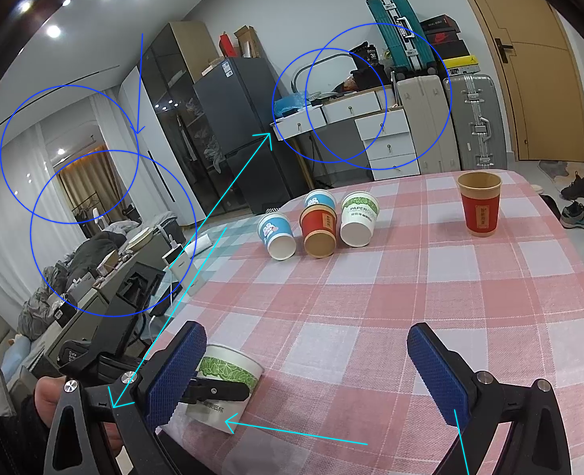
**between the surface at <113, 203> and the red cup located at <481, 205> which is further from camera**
the surface at <113, 203>

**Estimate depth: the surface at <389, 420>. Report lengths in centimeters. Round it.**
around 16 centimeters

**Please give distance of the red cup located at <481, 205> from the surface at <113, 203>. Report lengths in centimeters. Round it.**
around 511 centimeters

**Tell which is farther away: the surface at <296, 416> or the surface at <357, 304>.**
the surface at <357, 304>

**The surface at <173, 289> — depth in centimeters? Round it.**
around 79 centimeters

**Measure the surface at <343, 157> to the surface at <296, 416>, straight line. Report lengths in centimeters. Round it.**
around 228 centimeters

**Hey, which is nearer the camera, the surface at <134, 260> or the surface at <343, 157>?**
the surface at <134, 260>

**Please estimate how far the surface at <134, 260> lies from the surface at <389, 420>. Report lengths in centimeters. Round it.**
around 124 centimeters

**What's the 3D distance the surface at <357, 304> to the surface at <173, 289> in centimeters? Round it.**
around 71 centimeters

